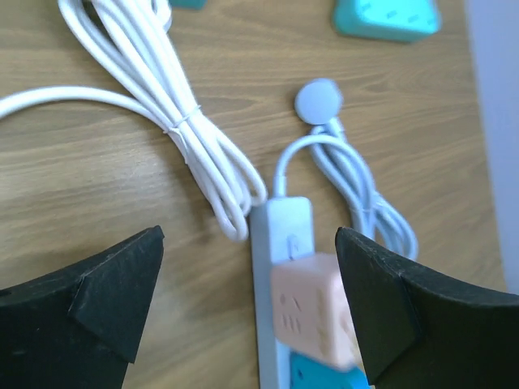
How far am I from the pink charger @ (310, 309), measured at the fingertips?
From the fingertips, the distance to the pink charger @ (310, 309) comes to 2.9 inches.
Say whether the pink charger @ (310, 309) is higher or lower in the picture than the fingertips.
In the picture, the pink charger @ (310, 309) appears lower than the fingertips.
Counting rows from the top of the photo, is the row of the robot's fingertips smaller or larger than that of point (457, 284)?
The row number is smaller for the robot's fingertips.
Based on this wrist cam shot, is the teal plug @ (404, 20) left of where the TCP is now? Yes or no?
No
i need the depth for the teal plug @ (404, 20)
The estimated depth of the teal plug @ (404, 20) from the camera is 13.0 inches.
